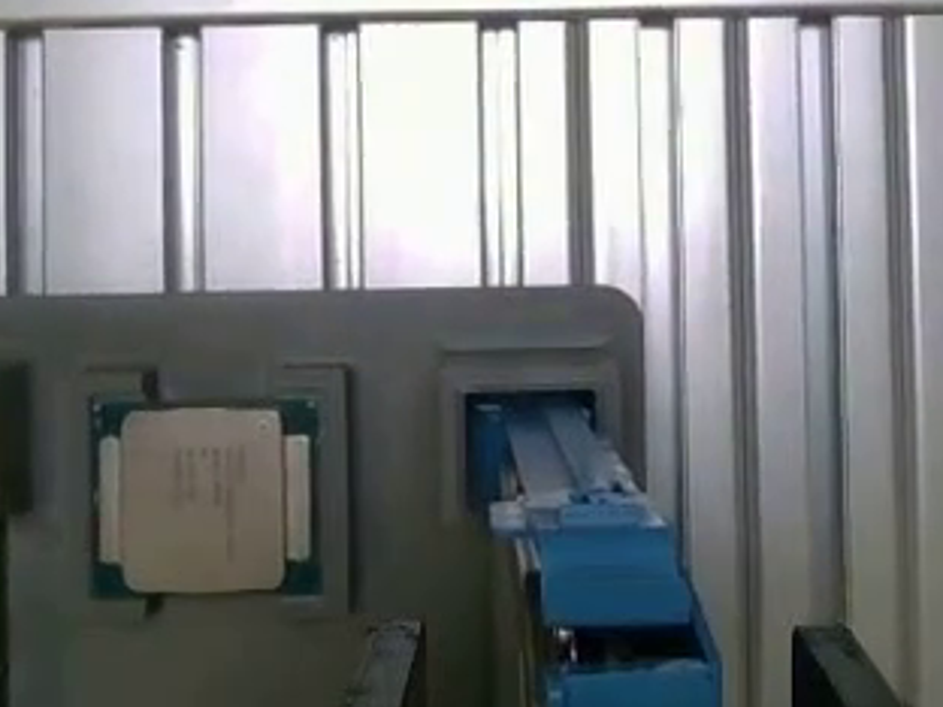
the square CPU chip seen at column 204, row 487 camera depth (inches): 10.6
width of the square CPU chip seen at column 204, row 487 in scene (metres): 0.050
